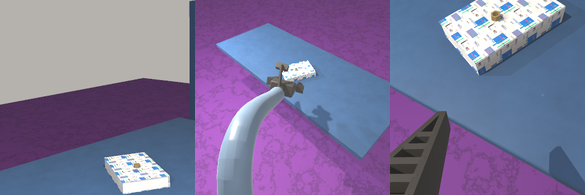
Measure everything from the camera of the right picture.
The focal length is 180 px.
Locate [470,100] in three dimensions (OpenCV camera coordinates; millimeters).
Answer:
(-27, 4, 279)

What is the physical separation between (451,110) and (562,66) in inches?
7.59

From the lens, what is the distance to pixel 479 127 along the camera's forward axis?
256 mm

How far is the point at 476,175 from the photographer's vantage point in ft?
2.879

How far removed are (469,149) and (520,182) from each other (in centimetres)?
30.5

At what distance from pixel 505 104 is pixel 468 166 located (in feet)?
2.403

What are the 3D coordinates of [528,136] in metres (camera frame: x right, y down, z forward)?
(0.056, 0.054, 0.241)

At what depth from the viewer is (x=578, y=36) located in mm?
308

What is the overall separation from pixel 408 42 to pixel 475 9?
15.2 centimetres

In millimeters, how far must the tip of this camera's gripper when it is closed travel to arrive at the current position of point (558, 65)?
218

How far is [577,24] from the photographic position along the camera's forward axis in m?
0.320

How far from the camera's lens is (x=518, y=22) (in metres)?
0.298

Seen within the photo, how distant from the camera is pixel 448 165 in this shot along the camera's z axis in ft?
3.011

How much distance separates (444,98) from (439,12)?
8.66 inches

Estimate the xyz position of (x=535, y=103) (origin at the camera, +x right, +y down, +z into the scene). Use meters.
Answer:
(0.072, 0.010, 0.261)

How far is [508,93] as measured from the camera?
0.275 m

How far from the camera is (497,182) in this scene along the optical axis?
0.850m

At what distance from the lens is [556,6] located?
0.303 meters

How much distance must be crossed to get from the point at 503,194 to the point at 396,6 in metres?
0.835
